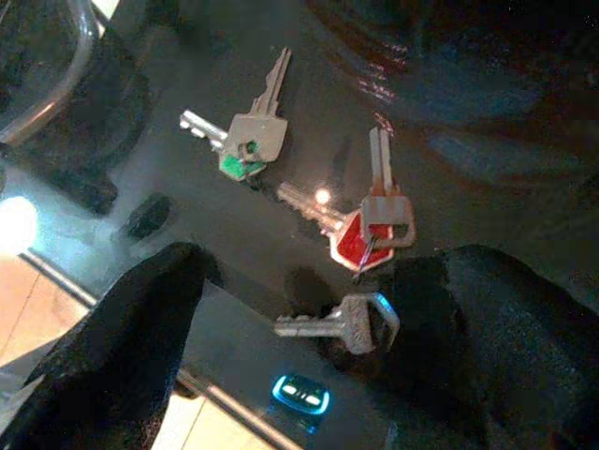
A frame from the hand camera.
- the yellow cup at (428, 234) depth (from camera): No yellow cup in this image.
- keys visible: Y.
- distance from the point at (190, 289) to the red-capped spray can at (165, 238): No red-capped spray can in view.
